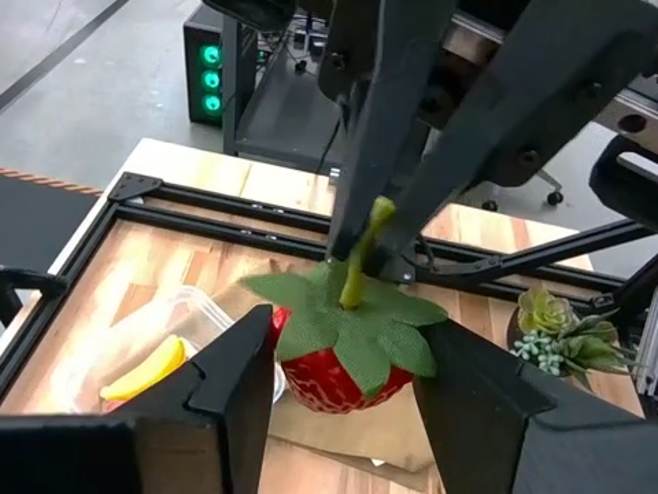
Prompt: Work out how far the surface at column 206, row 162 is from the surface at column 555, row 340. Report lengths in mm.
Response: approximately 563 mm

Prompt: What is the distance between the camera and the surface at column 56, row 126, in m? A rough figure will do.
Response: approximately 2.05 m

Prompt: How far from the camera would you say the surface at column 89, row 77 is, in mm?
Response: approximately 2362 mm

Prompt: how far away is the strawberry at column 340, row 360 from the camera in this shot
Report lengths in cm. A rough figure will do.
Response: approximately 9 cm

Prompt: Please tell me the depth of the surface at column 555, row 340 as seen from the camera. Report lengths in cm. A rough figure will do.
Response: approximately 51 cm

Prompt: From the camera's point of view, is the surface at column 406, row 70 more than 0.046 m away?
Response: yes

